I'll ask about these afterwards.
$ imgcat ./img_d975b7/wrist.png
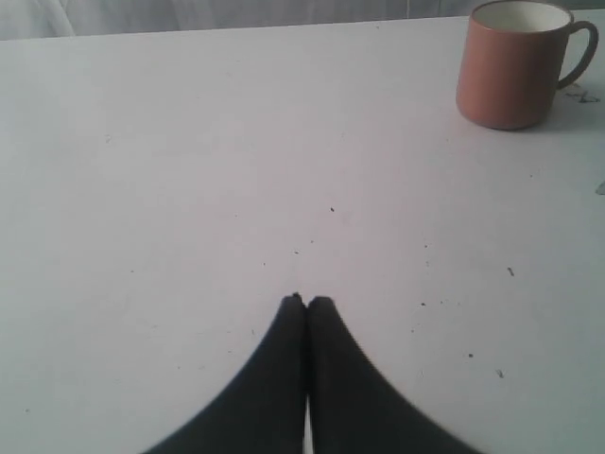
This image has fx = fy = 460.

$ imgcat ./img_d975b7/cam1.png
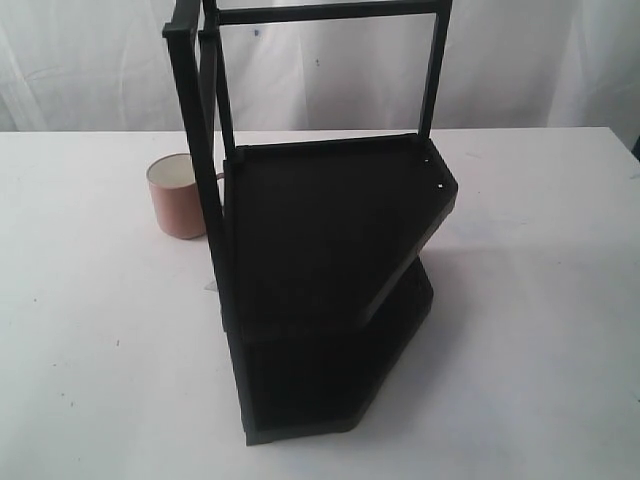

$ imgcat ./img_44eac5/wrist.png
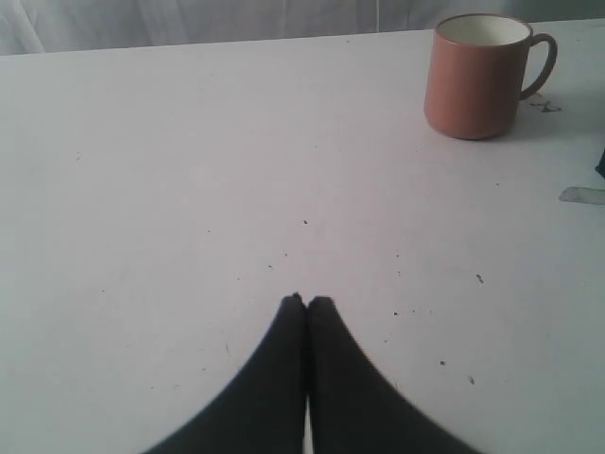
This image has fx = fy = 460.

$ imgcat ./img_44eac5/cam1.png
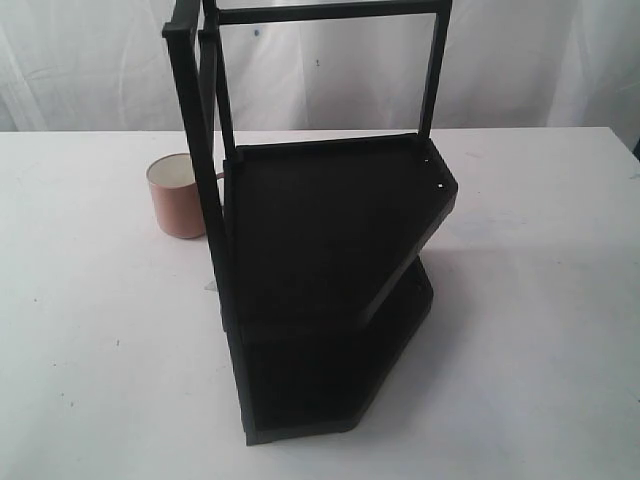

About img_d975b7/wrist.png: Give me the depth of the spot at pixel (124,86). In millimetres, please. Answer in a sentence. The scene depth at the spot at pixel (124,86) is 570 mm.
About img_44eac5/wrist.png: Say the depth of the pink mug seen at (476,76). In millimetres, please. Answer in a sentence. From where the picture was taken, the pink mug seen at (476,76) is about 393 mm away.
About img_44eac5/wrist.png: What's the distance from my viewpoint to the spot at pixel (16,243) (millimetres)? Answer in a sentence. The camera is separated from the spot at pixel (16,243) by 358 mm.
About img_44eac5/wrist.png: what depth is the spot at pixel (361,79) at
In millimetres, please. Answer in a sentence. The camera is separated from the spot at pixel (361,79) by 561 mm.
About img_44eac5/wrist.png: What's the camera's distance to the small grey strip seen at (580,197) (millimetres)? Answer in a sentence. The distance from the camera to the small grey strip seen at (580,197) is 362 mm.
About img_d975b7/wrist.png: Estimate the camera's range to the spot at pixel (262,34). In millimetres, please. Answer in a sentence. The camera is separated from the spot at pixel (262,34) by 685 mm.
